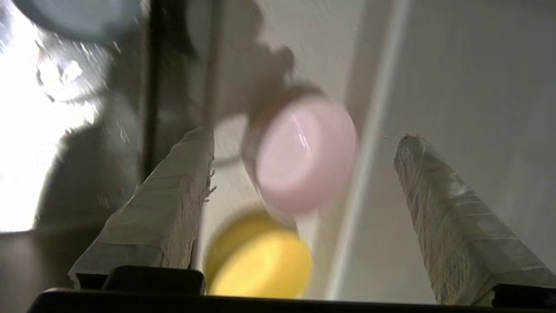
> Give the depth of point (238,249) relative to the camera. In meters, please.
Its depth is about 0.287m.
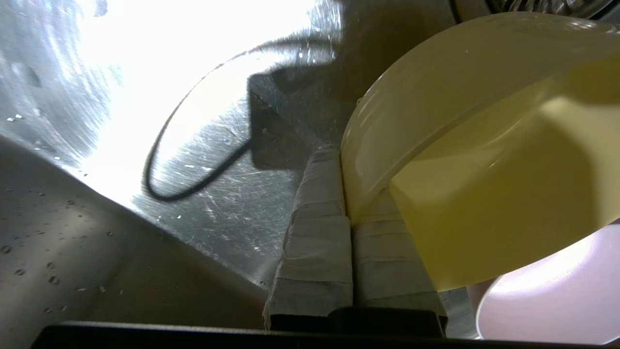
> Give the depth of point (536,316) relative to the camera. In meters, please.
Its depth is about 0.246m.
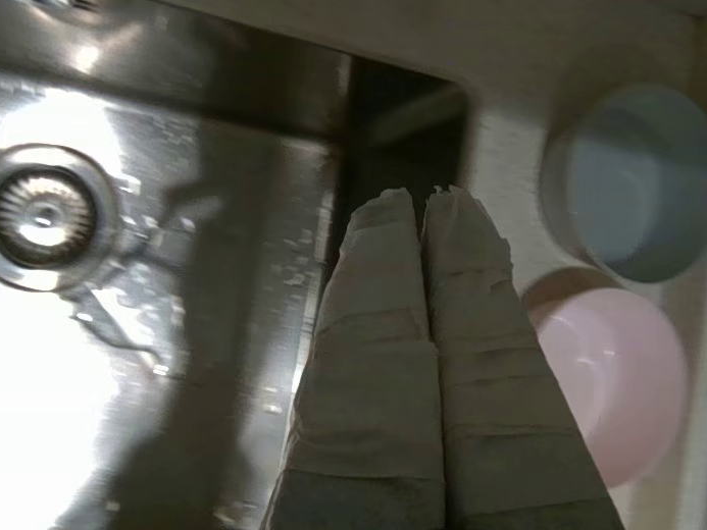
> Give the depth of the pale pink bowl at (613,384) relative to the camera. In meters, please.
Its depth is about 0.441m.
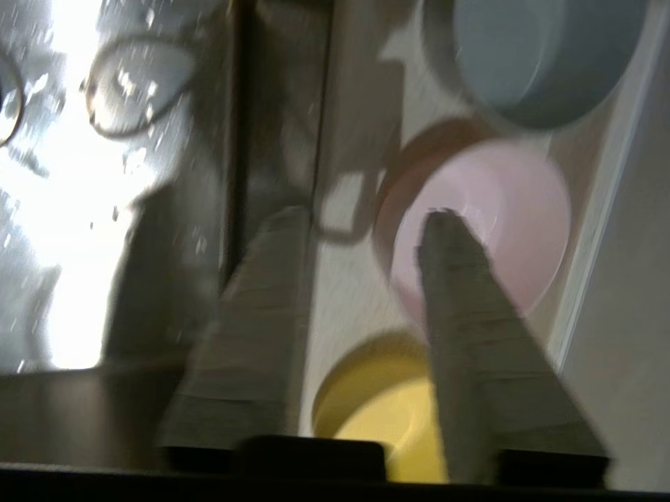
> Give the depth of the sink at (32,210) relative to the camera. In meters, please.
Its depth is about 0.396m.
